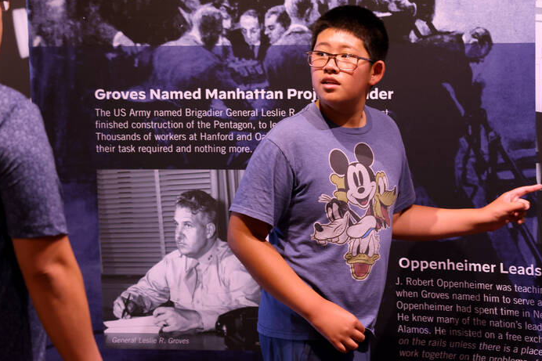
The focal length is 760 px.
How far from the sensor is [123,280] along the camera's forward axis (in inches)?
105

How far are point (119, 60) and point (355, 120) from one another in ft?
3.14

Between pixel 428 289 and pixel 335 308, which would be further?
pixel 428 289

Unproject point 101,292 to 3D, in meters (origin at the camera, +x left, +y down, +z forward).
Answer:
(0.60, 0.40, 2.68)

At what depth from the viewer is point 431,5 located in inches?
94.9

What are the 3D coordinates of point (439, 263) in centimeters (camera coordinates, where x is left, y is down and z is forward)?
(-56, 27, 249)

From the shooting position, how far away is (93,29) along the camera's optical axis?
2619 millimetres

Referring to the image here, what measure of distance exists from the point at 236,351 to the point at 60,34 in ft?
4.12

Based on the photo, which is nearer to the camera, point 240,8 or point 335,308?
point 335,308

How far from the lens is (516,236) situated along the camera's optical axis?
2.42 m

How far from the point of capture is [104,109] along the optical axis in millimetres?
2639

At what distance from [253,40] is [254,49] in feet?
0.10

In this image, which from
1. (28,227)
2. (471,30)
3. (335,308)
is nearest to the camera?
(28,227)

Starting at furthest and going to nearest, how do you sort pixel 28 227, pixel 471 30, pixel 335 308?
pixel 471 30 → pixel 335 308 → pixel 28 227

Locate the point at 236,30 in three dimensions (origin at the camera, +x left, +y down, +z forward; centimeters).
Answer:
(12, -50, 255)

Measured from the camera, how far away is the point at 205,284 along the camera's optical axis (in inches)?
104

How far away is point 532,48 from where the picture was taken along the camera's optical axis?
2.36 m

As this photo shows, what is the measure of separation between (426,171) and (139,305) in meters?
1.10

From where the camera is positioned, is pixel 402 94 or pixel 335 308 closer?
pixel 335 308

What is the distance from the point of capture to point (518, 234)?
242cm

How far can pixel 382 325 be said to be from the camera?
2.53 meters

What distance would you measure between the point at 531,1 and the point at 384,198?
83cm

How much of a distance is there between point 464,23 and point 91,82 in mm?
1261
